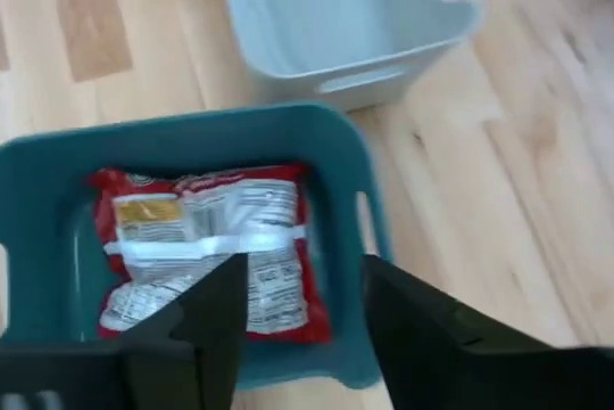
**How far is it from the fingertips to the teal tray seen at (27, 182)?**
approx. 188 mm

